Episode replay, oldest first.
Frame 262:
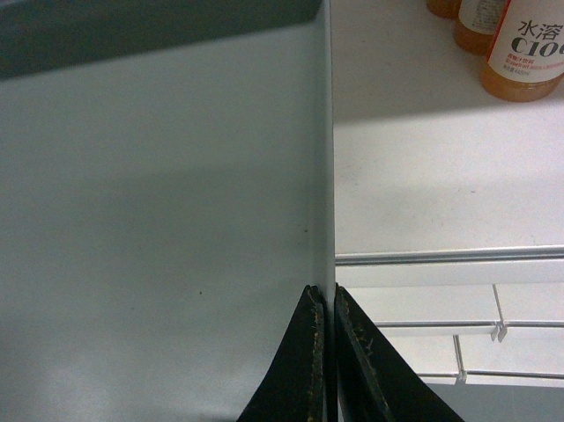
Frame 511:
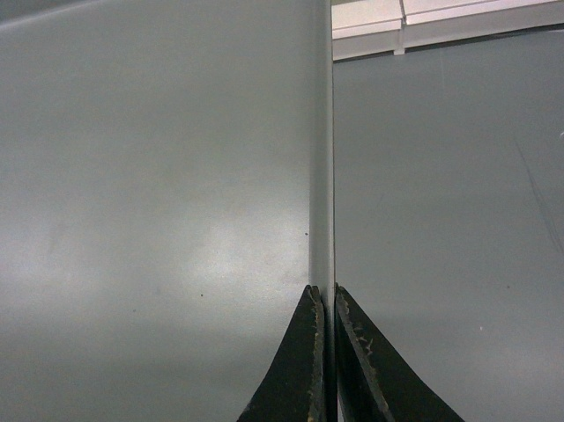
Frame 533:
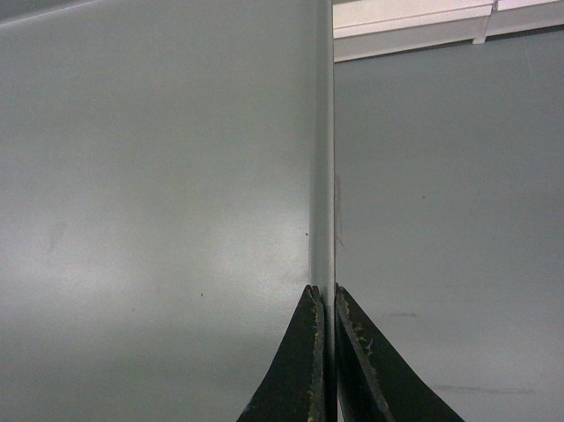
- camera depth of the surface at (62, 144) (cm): 15.7
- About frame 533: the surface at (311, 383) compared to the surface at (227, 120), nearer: surface at (311, 383)
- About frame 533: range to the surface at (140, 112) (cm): 15.1
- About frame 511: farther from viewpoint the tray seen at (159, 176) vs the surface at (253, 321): tray seen at (159, 176)
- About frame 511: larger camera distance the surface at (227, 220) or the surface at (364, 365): surface at (227, 220)
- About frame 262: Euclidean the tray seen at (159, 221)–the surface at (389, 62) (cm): 31.6
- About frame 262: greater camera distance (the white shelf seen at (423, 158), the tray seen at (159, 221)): white shelf
